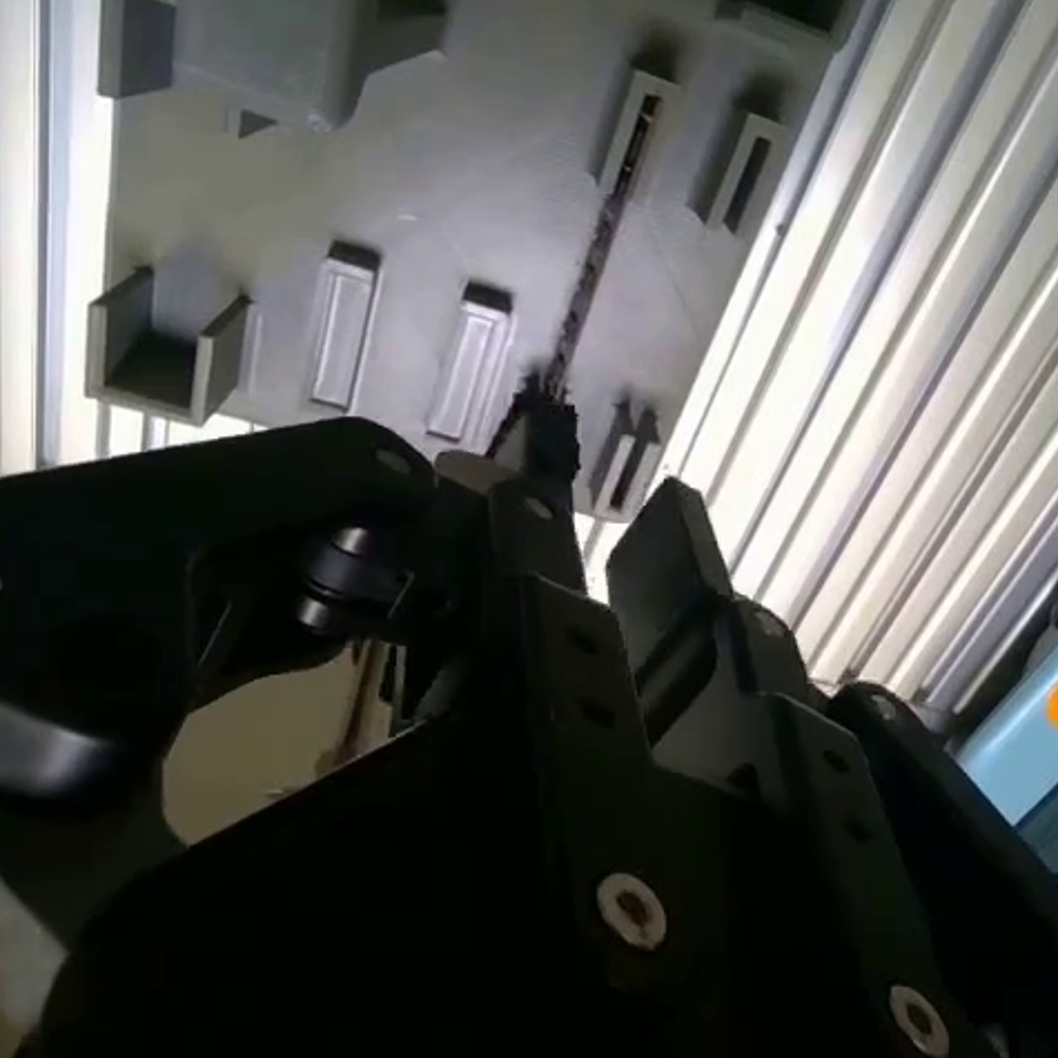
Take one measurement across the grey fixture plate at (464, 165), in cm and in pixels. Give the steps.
Actual span ≈ 21.3 cm
Edge pixels: (112, 229), (753, 229)
Span in the image = 753 − 112 = 641 px
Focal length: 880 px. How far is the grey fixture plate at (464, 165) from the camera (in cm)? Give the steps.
Distance = focal length × actual span / span in the image = 880 × 21.3 / 641 = 29.2 cm
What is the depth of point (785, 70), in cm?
27.1
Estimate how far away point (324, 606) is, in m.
0.101
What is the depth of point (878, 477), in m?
0.356
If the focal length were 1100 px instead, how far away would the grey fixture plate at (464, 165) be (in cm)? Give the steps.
Distance = focal length × actual span / span in the image = 1100 × 21.3 / 641 = 36.6 cm
